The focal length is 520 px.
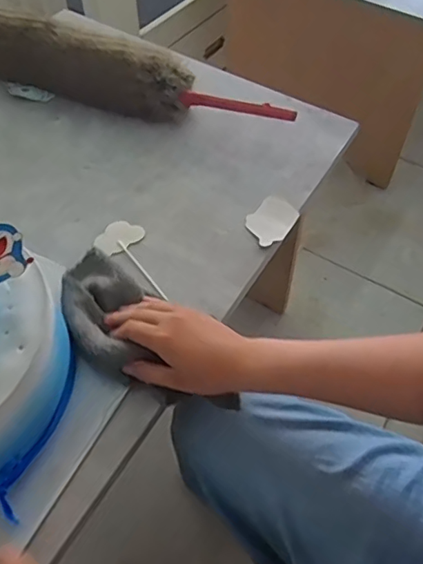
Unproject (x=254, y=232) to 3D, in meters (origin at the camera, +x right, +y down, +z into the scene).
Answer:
(0.049, -0.058, 0.582)

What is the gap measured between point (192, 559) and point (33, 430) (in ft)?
1.71

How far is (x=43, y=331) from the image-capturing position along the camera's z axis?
0.41 meters

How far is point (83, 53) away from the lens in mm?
657

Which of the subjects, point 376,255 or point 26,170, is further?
point 376,255

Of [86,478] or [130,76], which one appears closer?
[86,478]

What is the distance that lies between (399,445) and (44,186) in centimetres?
48.1

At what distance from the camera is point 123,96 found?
66.9 centimetres

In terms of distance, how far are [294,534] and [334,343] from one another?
0.17 meters

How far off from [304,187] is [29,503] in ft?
1.39

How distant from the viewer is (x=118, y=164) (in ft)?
2.13

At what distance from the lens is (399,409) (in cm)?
42.8

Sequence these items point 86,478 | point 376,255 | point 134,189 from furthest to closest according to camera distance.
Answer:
point 376,255
point 134,189
point 86,478

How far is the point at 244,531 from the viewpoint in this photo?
53.1 centimetres

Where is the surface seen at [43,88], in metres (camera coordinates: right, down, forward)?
(-0.236, -0.272, 0.709)

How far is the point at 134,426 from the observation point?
1.591ft

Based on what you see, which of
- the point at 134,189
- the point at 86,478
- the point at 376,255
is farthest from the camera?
the point at 376,255

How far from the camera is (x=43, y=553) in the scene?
0.43 m

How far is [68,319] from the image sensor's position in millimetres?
503

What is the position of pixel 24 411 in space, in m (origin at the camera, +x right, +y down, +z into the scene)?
(-0.138, 0.093, 0.411)

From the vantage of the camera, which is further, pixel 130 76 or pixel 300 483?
pixel 130 76

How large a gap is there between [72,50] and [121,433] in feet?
1.58

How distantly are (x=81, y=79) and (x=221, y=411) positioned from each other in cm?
46.5
